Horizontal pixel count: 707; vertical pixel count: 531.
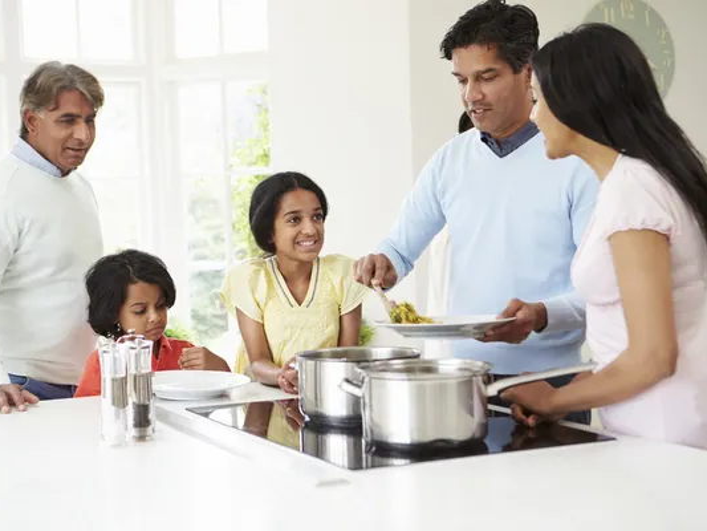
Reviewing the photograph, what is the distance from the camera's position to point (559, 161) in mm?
2413

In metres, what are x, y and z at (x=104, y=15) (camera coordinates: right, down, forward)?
(-1.30, -1.31, 5.51)

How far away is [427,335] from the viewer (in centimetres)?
203

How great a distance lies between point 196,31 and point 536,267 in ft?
11.7

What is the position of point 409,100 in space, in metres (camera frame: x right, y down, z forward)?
(0.24, -0.71, 4.55)

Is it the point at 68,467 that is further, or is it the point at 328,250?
the point at 328,250

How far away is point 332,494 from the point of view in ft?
4.62

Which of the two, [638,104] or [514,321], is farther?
[514,321]

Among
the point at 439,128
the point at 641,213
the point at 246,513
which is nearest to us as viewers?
the point at 246,513

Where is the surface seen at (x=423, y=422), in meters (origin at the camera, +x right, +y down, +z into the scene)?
(0.11, 0.24, 1.63)

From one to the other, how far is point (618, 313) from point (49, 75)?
71.3 inches

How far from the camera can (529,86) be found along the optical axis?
98.6 inches

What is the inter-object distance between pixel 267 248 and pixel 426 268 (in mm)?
1676

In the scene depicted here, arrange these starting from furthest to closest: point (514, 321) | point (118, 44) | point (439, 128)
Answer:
point (118, 44)
point (439, 128)
point (514, 321)

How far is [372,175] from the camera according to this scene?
15.4 feet

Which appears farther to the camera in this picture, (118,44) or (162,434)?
(118,44)

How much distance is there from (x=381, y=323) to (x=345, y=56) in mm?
2880

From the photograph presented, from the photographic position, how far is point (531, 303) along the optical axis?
2.24 metres

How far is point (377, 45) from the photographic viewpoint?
4.64m

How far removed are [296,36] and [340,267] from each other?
225cm

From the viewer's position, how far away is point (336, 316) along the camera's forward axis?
115 inches

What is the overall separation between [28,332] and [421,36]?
7.79 ft

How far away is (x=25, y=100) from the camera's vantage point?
115 inches
